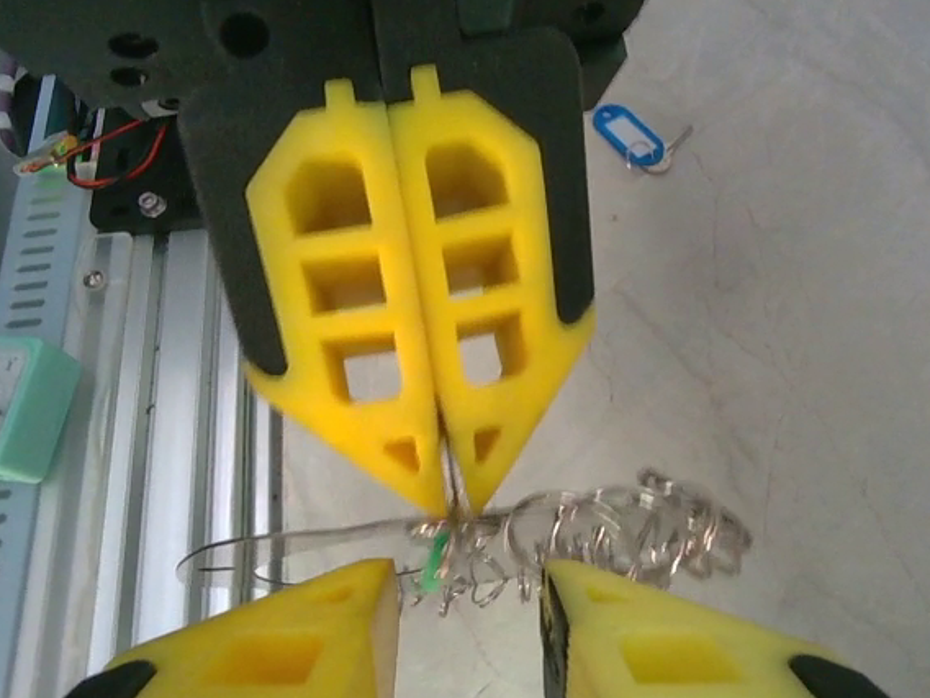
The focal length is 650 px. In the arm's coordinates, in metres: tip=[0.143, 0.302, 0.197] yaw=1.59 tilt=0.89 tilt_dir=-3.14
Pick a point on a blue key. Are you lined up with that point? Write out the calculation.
Blue key: pixel (629, 133)
Spot straight below the gripper: (462, 630)
Gap right in the picture ~ 0.096 m
Gap up in the picture ~ 0.256 m
Picture right, in the arm's axes = (cos(yaw), sin(yaw)) = (cos(1.59), sin(1.59)) = (-0.019, 1.000)
Picture up, in the arm's axes = (-sin(yaw), cos(yaw)) = (-1.000, -0.019)
Move = gap right * picture right + gap up * picture up = 0.096 * (-0.019, 1.000) + 0.256 * (-1.000, -0.019) = (-0.258, 0.091) m
Target = tip + move = (0.143, 0.302) + (-0.258, 0.091) = (-0.115, 0.393) m
Length of the move = sqrt((-0.258)**2 + 0.091**2) = 0.274 m
Lined up (within 0.02 m)? 0.274 >= 0.02, so no
